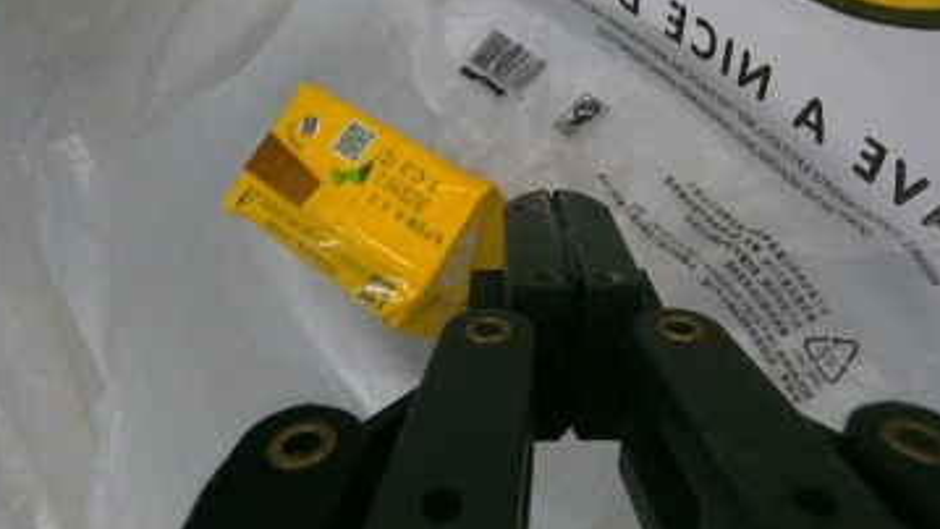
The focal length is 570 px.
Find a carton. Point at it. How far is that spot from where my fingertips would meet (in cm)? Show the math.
Where the fingertips would meet: at (562, 255), depth: about 11.2 cm
Carton: at (349, 205), depth: about 13.5 cm
Forward = object depth - fingertip depth = 13.5 - 11.2 = 2.3 cm
Right of the fingertips: about -4.9 cm
Down from the fingertips: about -1.0 cm
Total distance = sqrt(forward^2 + right^2 + down^2) = sqrt(2.3^2 + (-4.9)^2 + (-1.0)^2) = 5.5 cm
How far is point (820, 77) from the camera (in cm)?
19.3
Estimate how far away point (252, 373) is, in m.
0.249
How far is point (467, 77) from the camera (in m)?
0.270
